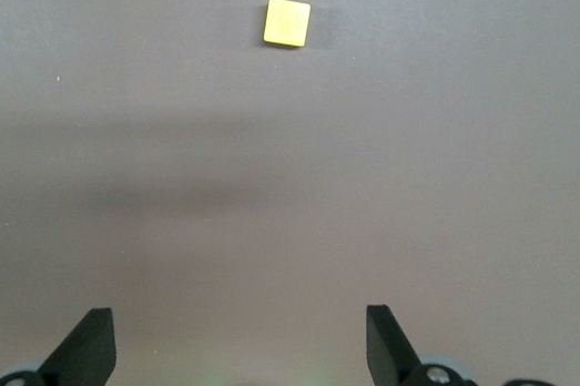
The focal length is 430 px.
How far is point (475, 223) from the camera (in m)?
0.616
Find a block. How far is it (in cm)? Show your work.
Position in the image: (287, 22)
Edges: (282, 46), (290, 0)
Size in pixels = sqrt((290 - 282)^2 + (46 - 0)^2) = 47 px
True size: about 5.5 cm
Depth = focal length * true size / size in pixels = 430 * 5.5 / 47 = 50.3 cm
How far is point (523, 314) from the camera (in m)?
0.648
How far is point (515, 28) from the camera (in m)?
0.552
